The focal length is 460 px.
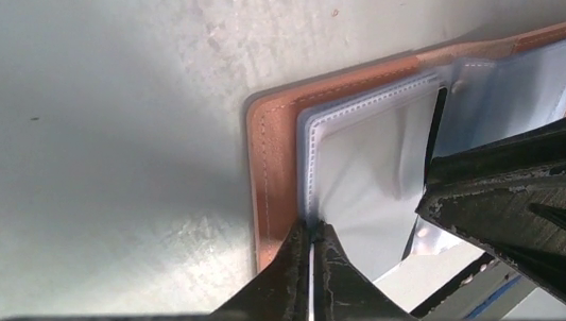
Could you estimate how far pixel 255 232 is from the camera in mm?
143

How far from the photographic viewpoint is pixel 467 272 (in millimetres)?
277

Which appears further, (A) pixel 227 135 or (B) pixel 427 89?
(B) pixel 427 89

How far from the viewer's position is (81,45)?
0.294 ft

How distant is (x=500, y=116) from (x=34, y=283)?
169mm

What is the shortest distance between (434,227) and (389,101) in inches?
3.05

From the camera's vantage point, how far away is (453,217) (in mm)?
152

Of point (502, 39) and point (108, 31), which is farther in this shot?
point (502, 39)

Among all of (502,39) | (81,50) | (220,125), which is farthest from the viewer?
(502,39)

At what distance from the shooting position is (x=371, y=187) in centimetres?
15.5

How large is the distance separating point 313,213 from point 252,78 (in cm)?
5.1

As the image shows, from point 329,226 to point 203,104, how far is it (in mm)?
56

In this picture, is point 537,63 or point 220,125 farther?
point 537,63

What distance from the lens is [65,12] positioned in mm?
85

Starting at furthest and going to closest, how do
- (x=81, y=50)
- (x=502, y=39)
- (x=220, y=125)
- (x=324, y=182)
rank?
(x=502, y=39) → (x=324, y=182) → (x=220, y=125) → (x=81, y=50)

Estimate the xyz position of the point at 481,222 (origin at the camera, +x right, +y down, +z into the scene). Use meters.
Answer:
(0.068, 0.021, 0.150)

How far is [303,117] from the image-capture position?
12.5cm

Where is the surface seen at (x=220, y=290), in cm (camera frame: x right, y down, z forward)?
(-2.1, 4.3, 15.2)

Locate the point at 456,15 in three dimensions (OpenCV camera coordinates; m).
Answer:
(0.055, -0.046, 0.142)

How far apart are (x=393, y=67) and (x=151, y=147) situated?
0.073m

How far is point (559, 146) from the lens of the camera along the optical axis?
0.477 feet

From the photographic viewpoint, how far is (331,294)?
8.6 centimetres

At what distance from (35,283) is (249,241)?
0.059 m
